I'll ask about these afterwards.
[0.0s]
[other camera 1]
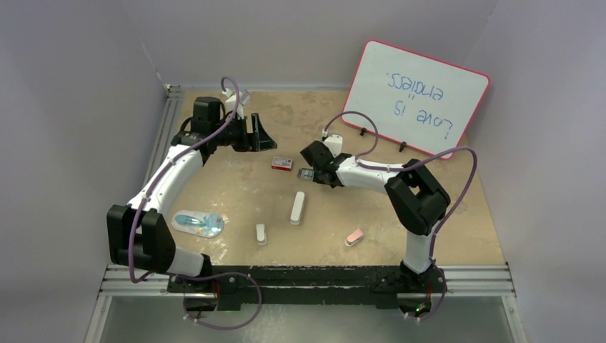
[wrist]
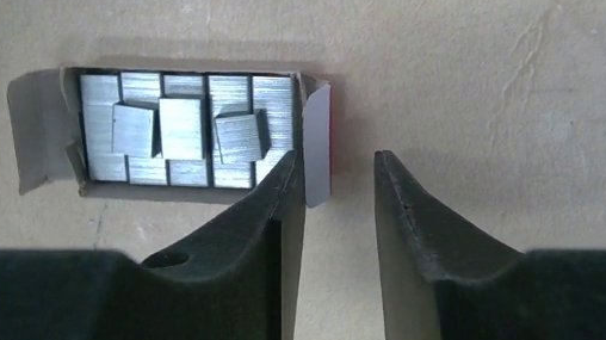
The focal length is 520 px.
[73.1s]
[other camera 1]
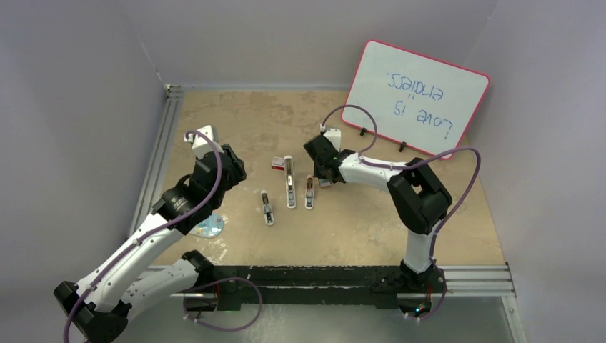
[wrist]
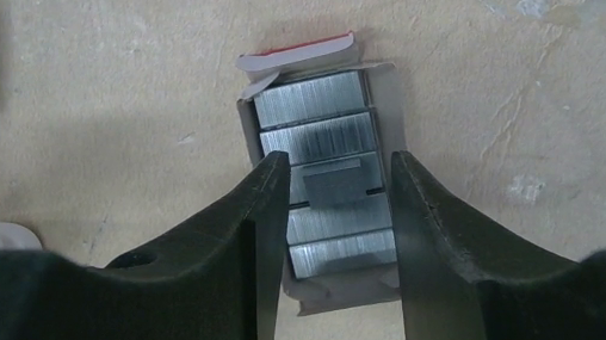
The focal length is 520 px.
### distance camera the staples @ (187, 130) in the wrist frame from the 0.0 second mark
approximately 6.0 inches

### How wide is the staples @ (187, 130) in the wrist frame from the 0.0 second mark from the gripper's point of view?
approximately 0.5 inches

